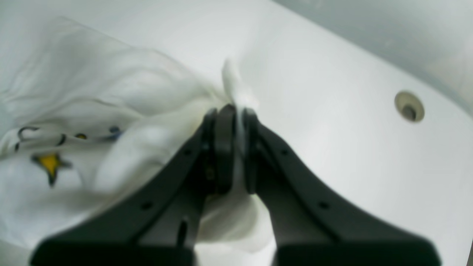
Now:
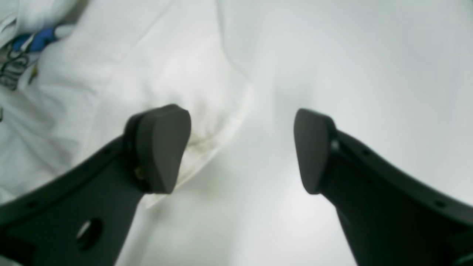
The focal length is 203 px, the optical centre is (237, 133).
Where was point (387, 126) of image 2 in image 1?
out of view
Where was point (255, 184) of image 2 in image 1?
out of view
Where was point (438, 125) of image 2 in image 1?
out of view
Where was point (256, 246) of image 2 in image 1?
out of view
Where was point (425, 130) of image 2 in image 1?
out of view
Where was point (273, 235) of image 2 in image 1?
out of view
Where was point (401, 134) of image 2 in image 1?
out of view
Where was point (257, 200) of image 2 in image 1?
out of view
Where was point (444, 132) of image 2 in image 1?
out of view
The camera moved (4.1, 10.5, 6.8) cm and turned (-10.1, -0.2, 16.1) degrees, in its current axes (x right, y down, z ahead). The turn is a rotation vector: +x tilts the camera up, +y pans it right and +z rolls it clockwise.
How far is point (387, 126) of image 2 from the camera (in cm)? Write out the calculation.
Same point in image 1: out of view, so can't triangulate
Depth ≈ 23.1 cm
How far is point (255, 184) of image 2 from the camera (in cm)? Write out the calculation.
Same point in image 1: out of view, so can't triangulate
Depth ≈ 21.1 cm
